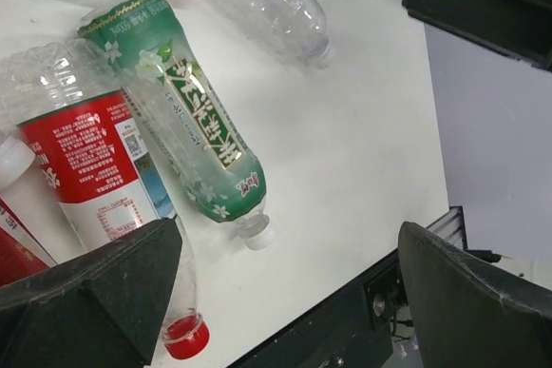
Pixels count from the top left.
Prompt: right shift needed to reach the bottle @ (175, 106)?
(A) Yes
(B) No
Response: (B)

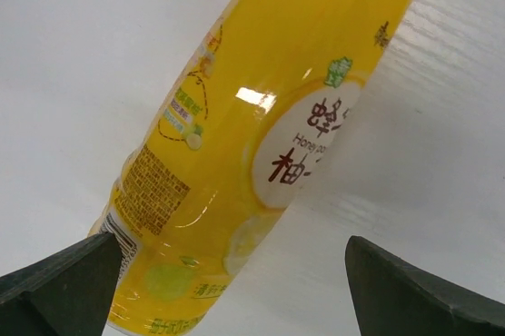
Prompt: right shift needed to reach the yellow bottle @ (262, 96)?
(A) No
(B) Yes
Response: (B)

